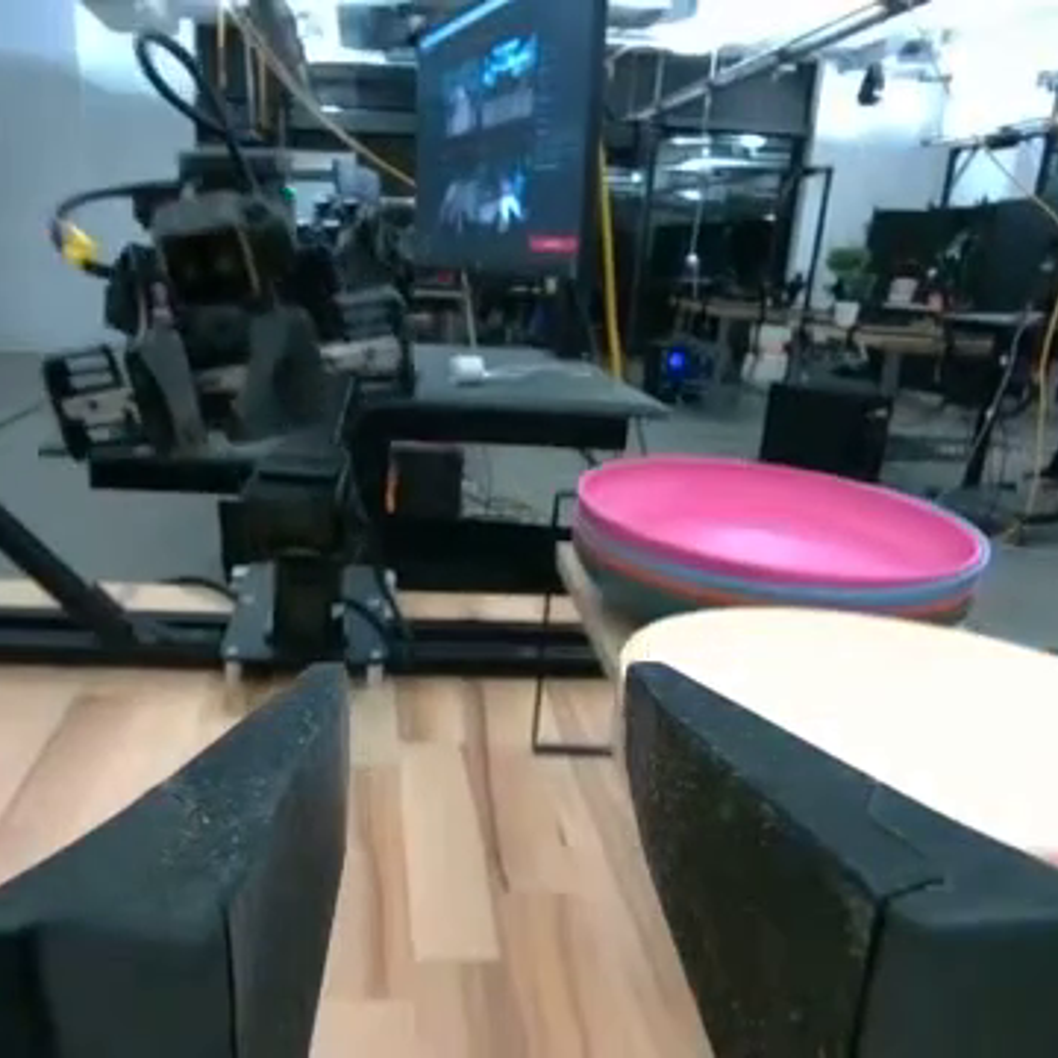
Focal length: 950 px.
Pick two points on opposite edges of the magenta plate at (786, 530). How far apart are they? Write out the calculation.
Actual size ≈ 19.9 cm
Edges: (581, 499), (989, 548)
Size in pixels = √((989 − 581)² + (548 − 499)²) = 411 px
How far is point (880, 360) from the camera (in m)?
4.768
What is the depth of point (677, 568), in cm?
42.8
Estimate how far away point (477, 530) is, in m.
1.615
